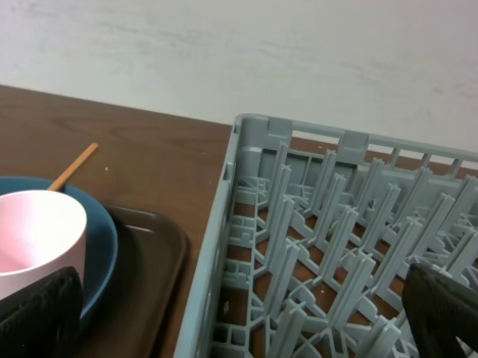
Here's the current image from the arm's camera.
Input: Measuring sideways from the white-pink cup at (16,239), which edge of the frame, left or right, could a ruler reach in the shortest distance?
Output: left
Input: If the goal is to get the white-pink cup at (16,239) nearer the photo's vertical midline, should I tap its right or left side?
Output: left
